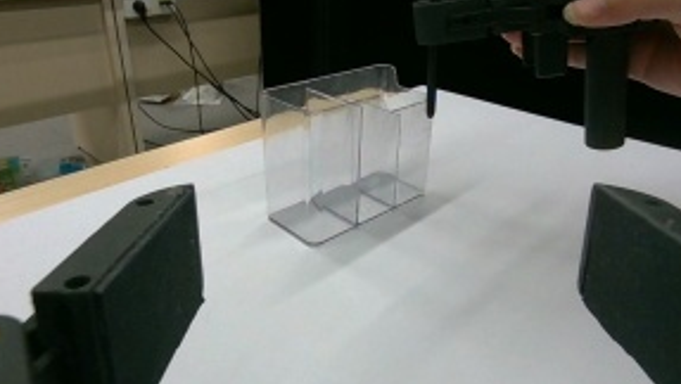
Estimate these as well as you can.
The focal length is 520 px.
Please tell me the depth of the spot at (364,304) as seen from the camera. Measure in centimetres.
31.7 cm

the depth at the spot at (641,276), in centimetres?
8.2 cm

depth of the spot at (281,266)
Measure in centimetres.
35.0 cm

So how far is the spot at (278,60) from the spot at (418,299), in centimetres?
136.9 cm

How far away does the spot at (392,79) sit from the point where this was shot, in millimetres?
425 mm

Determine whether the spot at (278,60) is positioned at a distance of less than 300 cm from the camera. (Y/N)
Y

